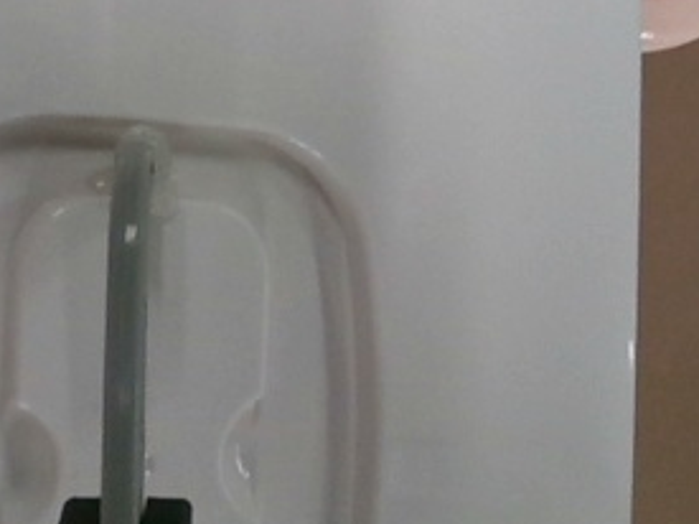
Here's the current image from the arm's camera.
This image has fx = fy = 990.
Depth to pixel (346, 131), please. I need it in centimeters. Answer in JSON. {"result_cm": 20.2}
Need depth of pixel (21, 418) from the camera. I need it in centimeters. Answer in JSON. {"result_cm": 18.1}
What's the distance between pixel (349, 298) and pixel (443, 504) in centimeters? Answer in JSON. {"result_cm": 4.5}
how far away is pixel (443, 504) from the camera in this shot
I need it in centimeters. Answer in JSON. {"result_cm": 20.8}
